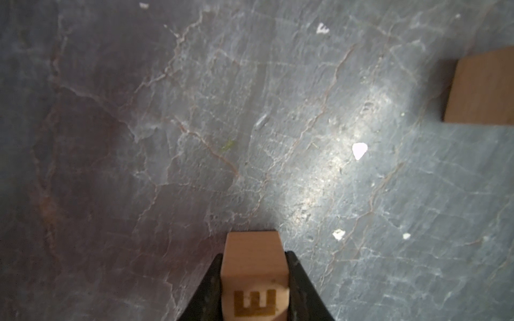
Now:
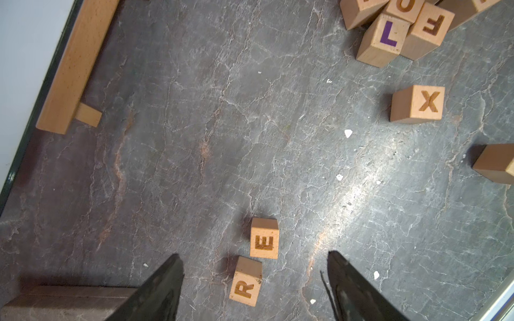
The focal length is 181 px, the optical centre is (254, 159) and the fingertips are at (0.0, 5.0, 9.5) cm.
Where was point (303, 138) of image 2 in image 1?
[268, 168]
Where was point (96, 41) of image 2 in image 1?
out of view
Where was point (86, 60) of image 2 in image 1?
out of view
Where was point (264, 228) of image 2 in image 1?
out of view
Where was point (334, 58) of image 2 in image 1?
out of view
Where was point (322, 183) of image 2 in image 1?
[306, 247]
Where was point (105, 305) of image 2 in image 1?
out of view
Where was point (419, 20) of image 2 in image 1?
out of view
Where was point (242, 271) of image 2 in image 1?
out of view
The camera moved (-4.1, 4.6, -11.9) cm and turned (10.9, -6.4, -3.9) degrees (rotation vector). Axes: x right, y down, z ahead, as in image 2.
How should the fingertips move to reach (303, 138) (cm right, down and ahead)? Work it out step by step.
Same point in image 1: (268, 168)
Lens distortion: small
Without the rotation = (268, 168) rotated by (-10.9, 6.4, 3.9) degrees = (287, 205)
Shift in y = 205 - 138 = 67 px
Pixels from centre = 205 - 159 = 46 px
Depth = (focal length * move down - pixels from centre * move ahead) / shift = (181 * 4.6 - 46 * (-11.9)) / 67 = (832.6 - (-547.4)) / 67 = 1380 / 67 = 20.6 cm
Right of the camera ≈ 5.6 cm
Down from the camera ≈ -2.2 cm
From the fingertips = (right, down, depth) - fingertips = (5.6, -2.2, 20.6) - (0.0, 5.0, 9.5) = (5.6, -7.2, 11.1) cm
Between the fingers? no
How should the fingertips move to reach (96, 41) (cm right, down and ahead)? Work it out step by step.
Same point in image 1: out of view, so can't triangulate
Depth by eye ≈ 17.4 cm
Right of the camera ≈ -15.3 cm
Down from the camera ≈ -10.6 cm
From the fingertips = (right, down, depth) - fingertips = (-15.3, -10.6, 17.4) - (0.0, 5.0, 9.5) = (-15.3, -15.6, 7.9) cm
Between the fingers? no
